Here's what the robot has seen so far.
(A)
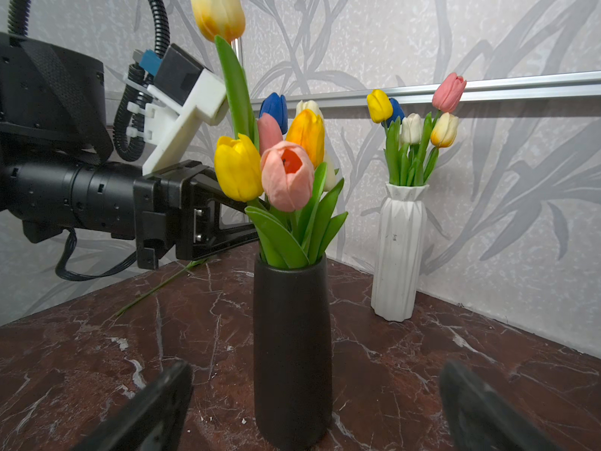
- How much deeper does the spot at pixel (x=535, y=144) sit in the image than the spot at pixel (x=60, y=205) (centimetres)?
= 21.4
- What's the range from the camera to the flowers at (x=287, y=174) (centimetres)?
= 14.6
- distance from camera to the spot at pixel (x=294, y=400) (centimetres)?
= 26.4
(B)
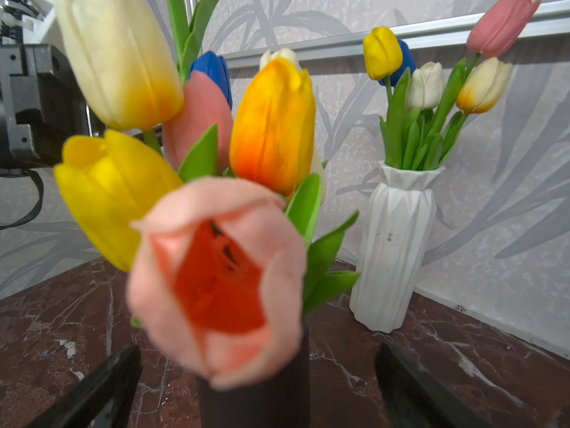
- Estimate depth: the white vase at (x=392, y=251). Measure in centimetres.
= 33.7
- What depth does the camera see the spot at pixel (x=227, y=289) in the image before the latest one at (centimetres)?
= 58.9
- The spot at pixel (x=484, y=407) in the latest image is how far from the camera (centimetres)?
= 32.0
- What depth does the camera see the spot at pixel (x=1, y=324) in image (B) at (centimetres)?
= 35.5
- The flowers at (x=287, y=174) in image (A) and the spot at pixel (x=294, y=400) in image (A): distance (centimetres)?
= 23.0
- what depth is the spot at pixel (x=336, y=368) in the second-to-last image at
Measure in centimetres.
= 38.7
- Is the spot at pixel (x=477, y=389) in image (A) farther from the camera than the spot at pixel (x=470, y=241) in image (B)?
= no
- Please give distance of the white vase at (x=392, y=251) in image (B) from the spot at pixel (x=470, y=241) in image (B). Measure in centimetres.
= 20.4
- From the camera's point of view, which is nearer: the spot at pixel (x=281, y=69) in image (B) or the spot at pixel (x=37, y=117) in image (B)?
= spot at pixel (x=281, y=69) in image (B)
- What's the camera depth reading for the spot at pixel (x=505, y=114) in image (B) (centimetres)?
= 37.8
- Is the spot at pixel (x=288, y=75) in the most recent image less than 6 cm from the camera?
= no
